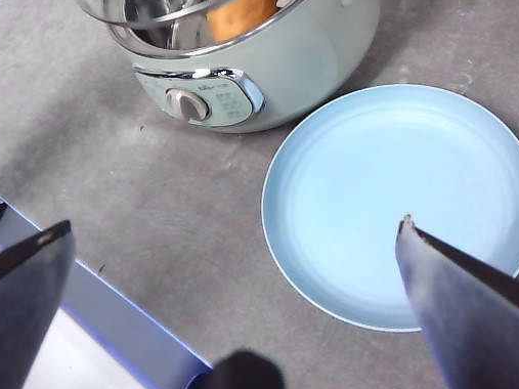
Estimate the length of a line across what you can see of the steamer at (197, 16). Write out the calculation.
Real size ≈ 25.4 cm
Endpoints: (91, 16), (379, 16)
Size in pixels = 379 − 91 = 288 px
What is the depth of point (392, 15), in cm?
46.3
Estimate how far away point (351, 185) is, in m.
0.389
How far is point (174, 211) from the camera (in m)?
0.453
